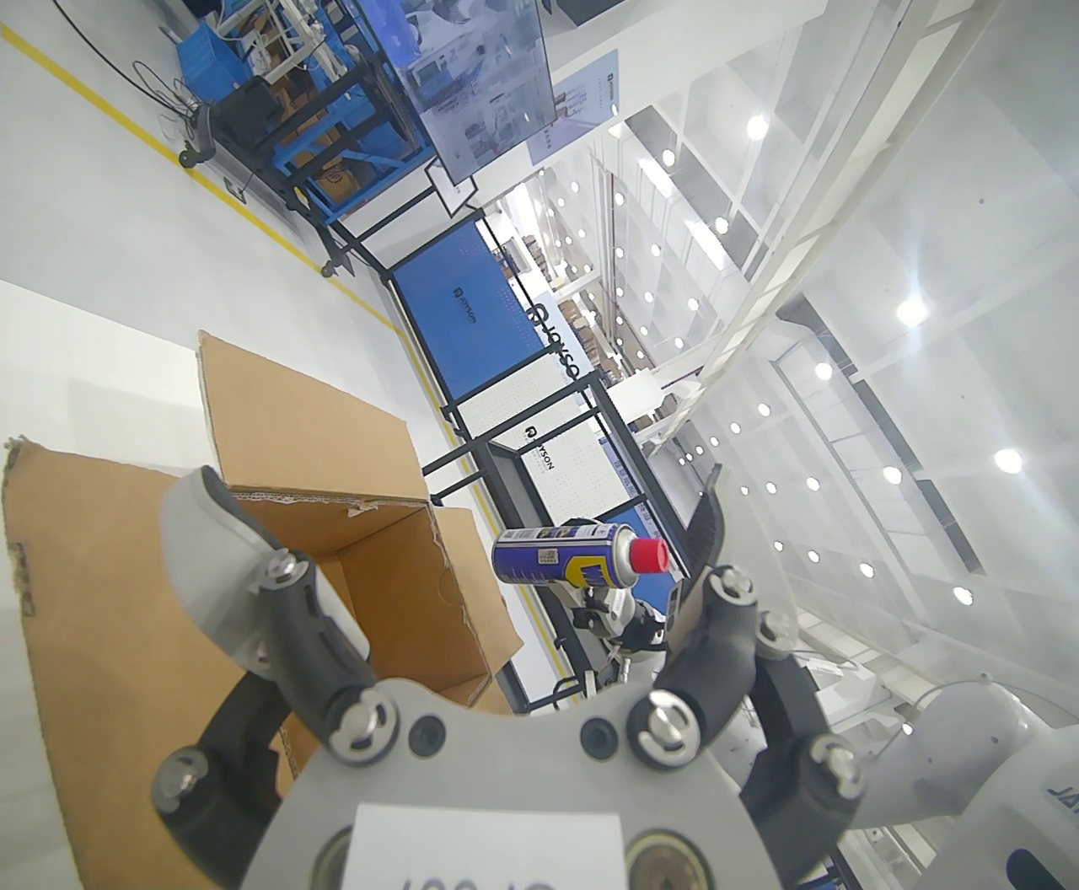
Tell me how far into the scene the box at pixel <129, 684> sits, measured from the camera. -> 14.7 cm.
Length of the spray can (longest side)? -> 19.5 cm.
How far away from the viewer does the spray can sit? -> 39.1 cm.
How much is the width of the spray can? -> 6.3 cm.
